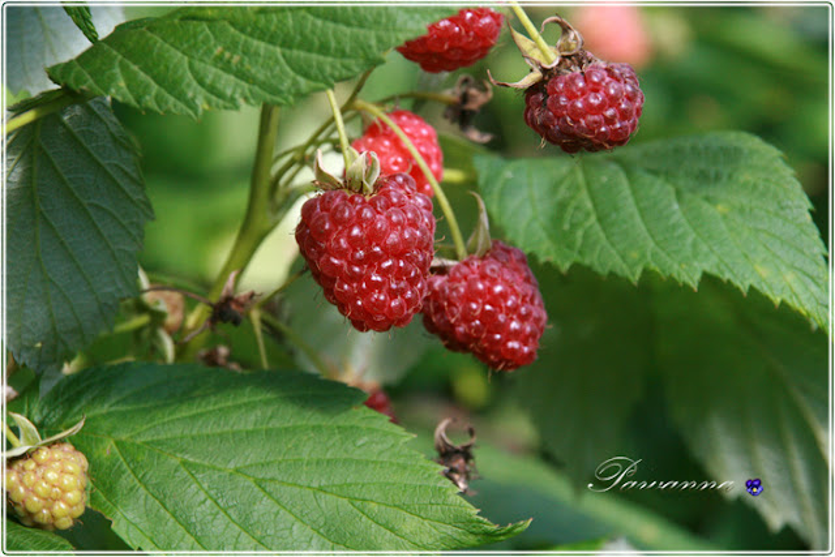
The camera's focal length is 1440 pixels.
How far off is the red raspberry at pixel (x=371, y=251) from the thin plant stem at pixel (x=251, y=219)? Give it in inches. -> about 1.3 in
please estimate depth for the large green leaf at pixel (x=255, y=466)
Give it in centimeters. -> about 20.9 cm
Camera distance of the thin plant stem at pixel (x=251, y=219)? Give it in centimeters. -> about 22.9 cm
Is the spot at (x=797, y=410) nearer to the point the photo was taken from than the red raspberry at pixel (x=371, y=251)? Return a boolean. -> false
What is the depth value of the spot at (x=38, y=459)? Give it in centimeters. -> about 20.3 cm
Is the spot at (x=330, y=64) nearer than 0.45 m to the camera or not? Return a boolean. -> true
